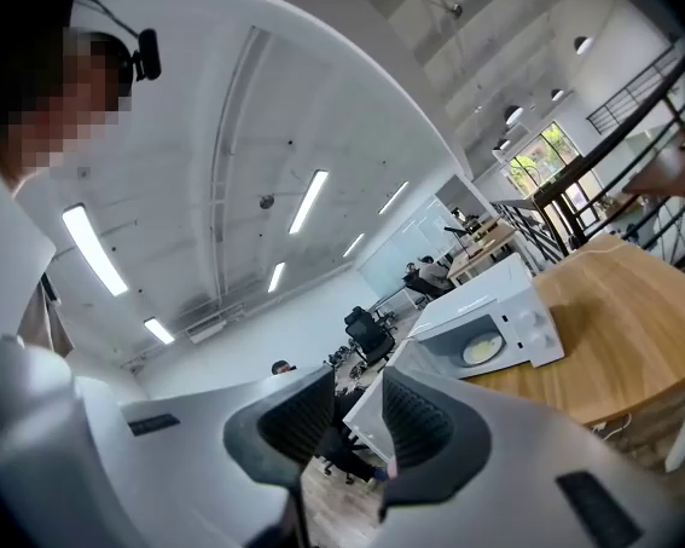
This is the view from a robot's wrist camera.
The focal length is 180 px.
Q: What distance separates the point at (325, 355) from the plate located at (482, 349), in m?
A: 4.89
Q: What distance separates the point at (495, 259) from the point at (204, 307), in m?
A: 6.58
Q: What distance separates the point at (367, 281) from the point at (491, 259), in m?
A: 3.84
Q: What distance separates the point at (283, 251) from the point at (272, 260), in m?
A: 0.39
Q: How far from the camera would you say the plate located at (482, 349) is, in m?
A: 0.51
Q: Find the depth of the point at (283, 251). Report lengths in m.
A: 4.72
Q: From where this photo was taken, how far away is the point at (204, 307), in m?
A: 3.82
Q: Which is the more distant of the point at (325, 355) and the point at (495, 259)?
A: point at (325, 355)
